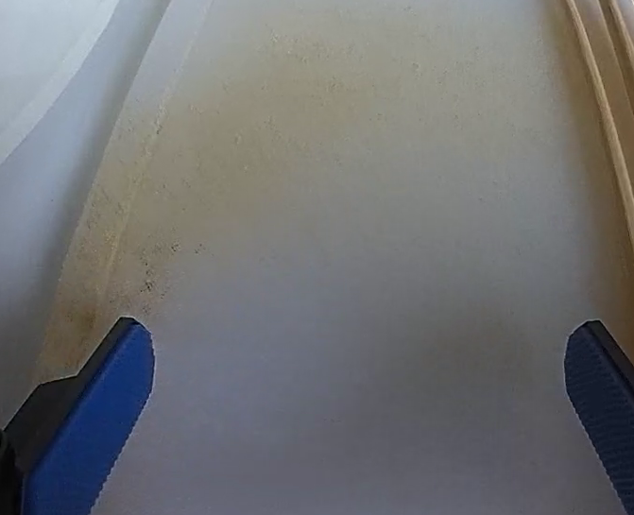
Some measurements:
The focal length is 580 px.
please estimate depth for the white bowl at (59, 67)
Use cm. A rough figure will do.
15
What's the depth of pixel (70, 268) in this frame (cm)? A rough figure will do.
14
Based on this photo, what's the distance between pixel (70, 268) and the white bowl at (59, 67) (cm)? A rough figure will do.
6
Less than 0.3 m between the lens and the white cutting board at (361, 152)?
Yes
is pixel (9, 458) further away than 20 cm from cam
No
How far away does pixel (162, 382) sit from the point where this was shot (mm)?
132
